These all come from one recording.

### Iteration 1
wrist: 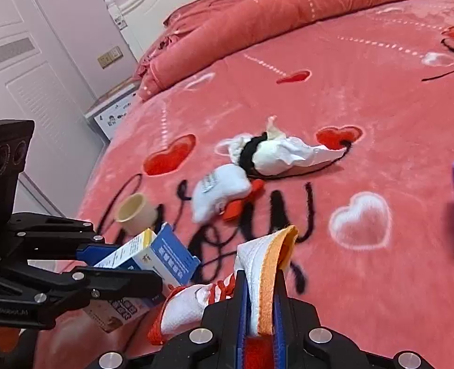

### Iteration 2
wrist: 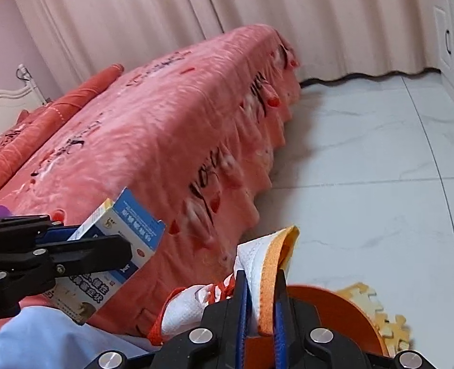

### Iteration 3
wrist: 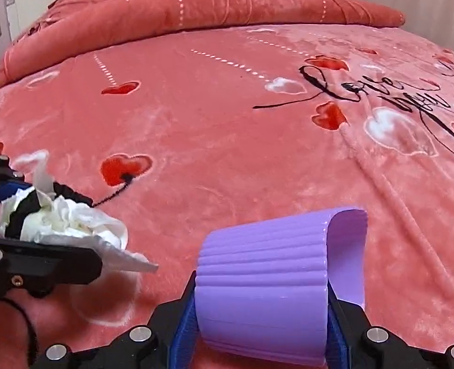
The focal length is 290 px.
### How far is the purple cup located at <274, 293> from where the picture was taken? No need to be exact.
approximately 9 centimetres

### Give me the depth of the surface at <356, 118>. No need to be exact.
approximately 31 centimetres

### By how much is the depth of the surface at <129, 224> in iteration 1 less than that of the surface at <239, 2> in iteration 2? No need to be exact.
116 centimetres

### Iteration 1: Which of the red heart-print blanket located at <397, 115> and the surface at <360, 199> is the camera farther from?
the red heart-print blanket located at <397, 115>

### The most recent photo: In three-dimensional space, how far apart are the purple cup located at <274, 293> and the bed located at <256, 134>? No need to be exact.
approximately 20 centimetres

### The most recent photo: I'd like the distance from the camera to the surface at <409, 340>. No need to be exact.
approximately 11 centimetres

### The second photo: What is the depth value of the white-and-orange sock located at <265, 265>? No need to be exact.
approximately 11 centimetres

